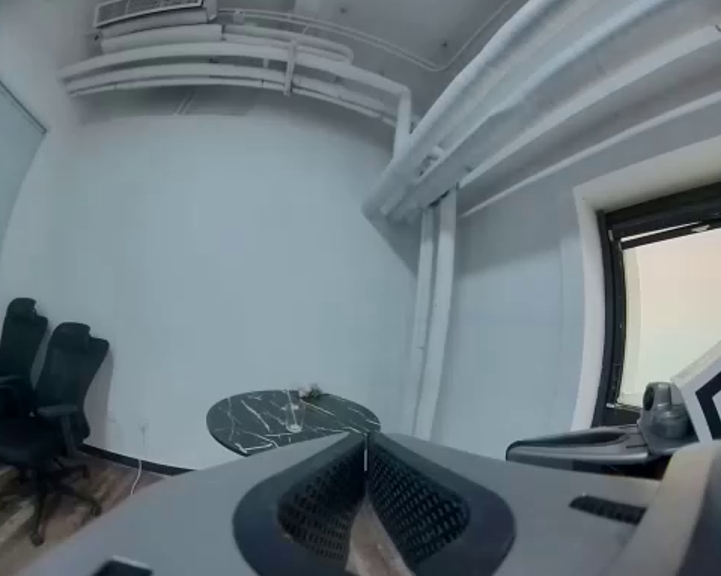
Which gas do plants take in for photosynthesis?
carbon dioxide
Depth of the surface at 362,418 from the viewer, in millimeters? Format: JSON
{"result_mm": 1040}
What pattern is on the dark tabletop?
white marble-like veins
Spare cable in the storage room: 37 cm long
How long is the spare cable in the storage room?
37 cm
For the spot @ 294,420 and the surface at 578,328, whose distance to the camera is larger? Format: JSON
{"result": "spot @ 294,420"}
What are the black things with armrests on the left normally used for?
sitting on
depth check: the surface at 285,345 vs the surface at 498,330, which is farther
Format: JSON
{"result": "surface at 285,345"}
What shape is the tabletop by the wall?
It's round.
